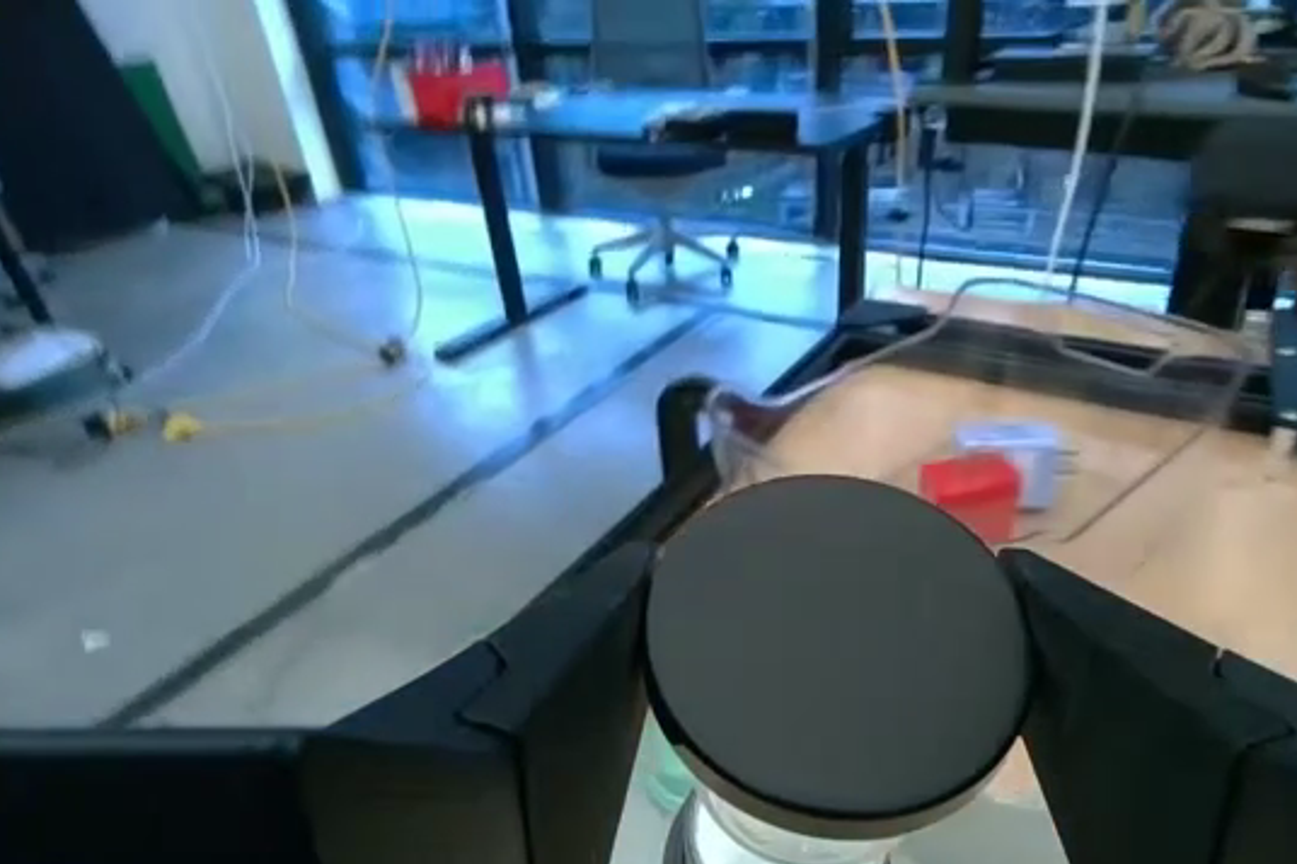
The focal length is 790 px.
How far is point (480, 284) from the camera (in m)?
3.232
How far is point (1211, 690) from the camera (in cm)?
6.6
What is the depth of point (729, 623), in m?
0.090
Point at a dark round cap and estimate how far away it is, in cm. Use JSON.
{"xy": [836, 642], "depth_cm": 8.9}
